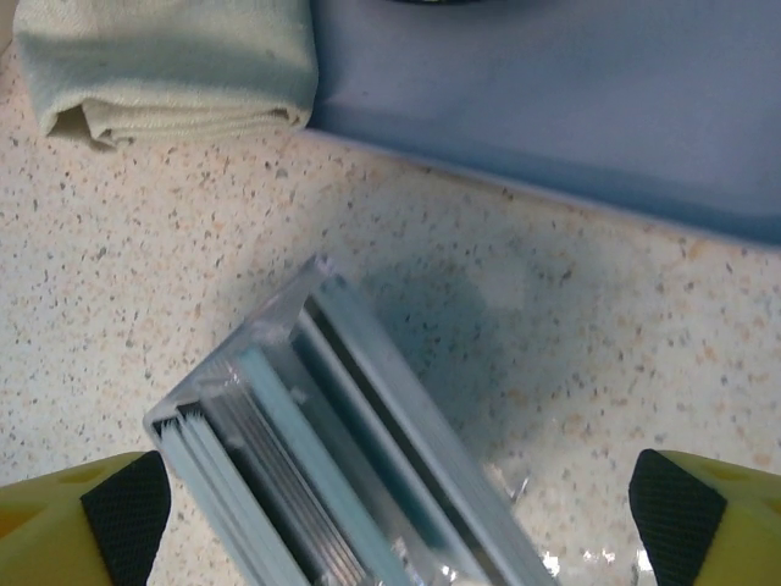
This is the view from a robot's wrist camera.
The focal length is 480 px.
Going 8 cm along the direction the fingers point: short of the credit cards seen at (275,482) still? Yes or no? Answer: no
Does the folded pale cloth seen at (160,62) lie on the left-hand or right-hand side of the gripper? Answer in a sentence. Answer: Relative to the gripper, the folded pale cloth seen at (160,62) is on the left.
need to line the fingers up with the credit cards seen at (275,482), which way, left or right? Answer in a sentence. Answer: To grasp the credit cards seen at (275,482), the jaws have to slide left.
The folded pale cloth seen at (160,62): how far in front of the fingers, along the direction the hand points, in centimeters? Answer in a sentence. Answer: In the gripper's forward direction, the gap from the tips to the folded pale cloth seen at (160,62) measures 11.0 cm.
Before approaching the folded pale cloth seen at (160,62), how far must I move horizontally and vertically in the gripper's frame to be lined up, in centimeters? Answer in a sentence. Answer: The in-plane displacement from the gripper axis to the folded pale cloth seen at (160,62) amounts to 8.0 cm to the left and 7.3 cm up.
